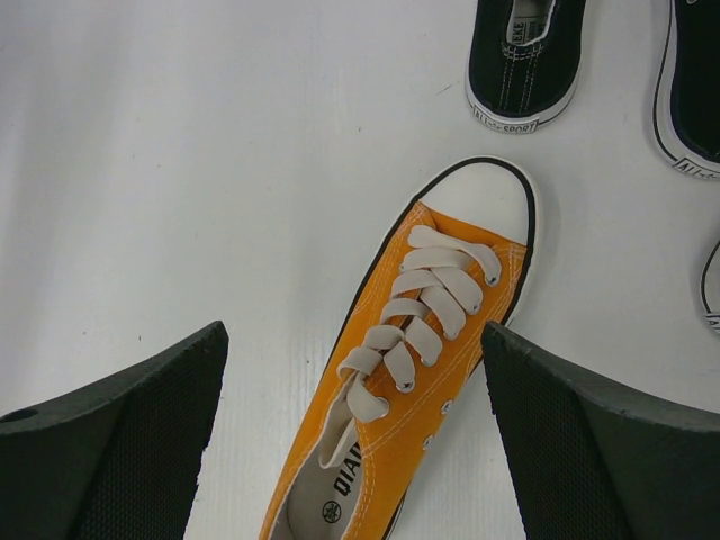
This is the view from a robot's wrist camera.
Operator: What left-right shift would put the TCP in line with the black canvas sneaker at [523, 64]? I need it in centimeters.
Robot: 8.3cm right or so.
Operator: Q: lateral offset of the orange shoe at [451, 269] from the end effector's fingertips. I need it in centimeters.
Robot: Roughly 4.8cm right.
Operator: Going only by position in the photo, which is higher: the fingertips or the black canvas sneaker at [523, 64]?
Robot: The black canvas sneaker at [523, 64] is higher in the photo.
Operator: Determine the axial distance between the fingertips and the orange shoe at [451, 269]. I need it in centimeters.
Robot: I'd say 6.0cm.
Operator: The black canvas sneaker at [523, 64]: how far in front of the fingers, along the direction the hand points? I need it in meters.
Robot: I'd say 0.130m.
